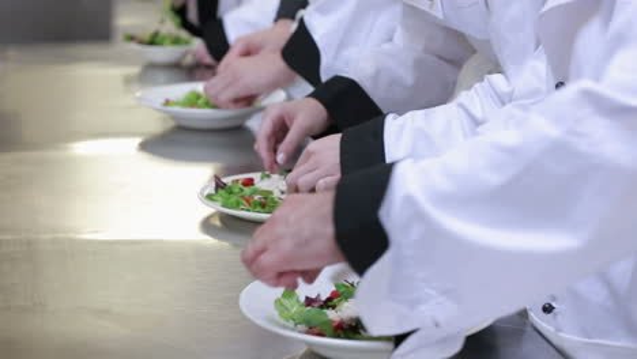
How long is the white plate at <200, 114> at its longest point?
0.9 feet.
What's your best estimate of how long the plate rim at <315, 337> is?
0.9 feet.
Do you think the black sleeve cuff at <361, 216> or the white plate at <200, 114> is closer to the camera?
The black sleeve cuff.
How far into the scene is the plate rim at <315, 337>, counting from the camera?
5.8 feet.
